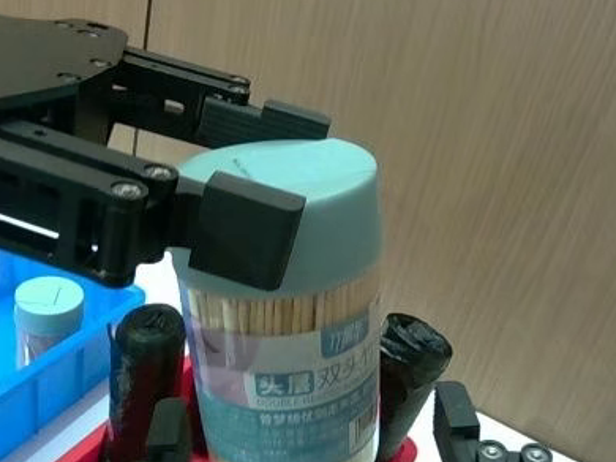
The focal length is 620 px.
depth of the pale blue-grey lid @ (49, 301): 18.2 in
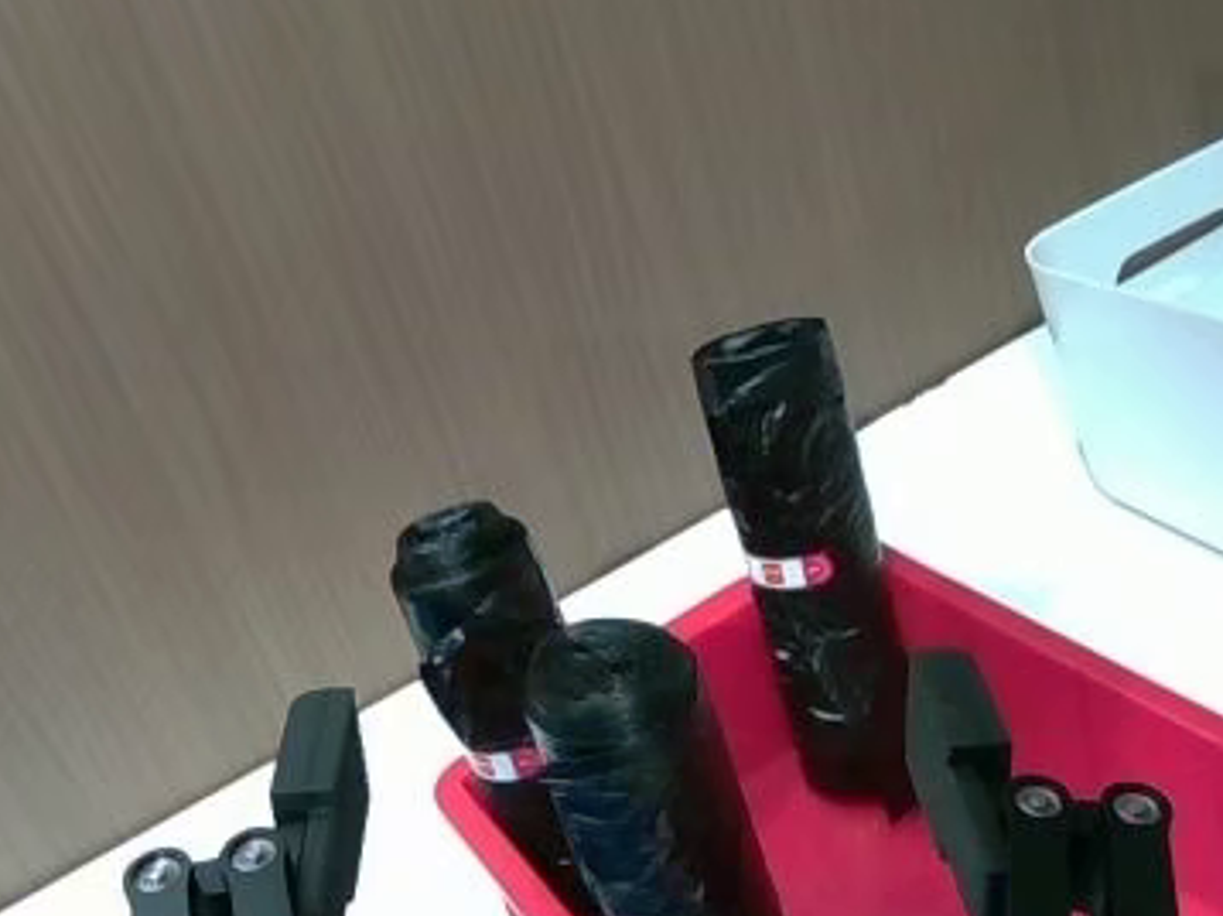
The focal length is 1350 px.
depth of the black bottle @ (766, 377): 16.7 in
